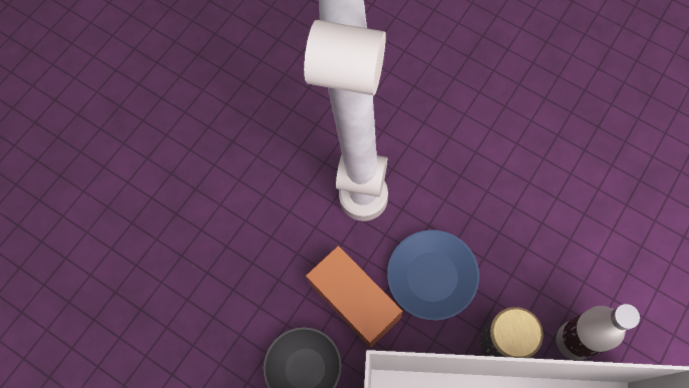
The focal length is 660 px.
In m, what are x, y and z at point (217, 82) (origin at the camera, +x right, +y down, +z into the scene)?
(-0.227, -0.199, 1.202)

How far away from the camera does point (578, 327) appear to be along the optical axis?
2.964 feet

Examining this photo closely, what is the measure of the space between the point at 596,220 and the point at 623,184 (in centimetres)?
8.2

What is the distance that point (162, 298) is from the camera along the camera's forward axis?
3.520 ft

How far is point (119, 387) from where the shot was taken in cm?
102.9

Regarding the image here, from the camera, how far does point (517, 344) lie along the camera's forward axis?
91.2 cm

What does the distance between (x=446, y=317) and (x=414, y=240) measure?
0.134 meters

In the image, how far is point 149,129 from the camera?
117.6cm

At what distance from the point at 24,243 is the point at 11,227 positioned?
38 mm

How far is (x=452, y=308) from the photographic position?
3.368 ft

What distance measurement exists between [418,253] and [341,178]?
0.194 metres

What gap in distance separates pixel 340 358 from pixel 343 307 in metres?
0.076

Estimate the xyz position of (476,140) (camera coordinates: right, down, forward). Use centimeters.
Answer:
(22.9, -9.2, 113.9)

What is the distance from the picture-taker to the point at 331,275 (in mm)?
1003

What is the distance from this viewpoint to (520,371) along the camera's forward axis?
0.916m

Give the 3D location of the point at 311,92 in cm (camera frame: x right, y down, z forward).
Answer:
(-5.9, -18.0, 118.6)

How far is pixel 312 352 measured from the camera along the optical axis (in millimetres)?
1027
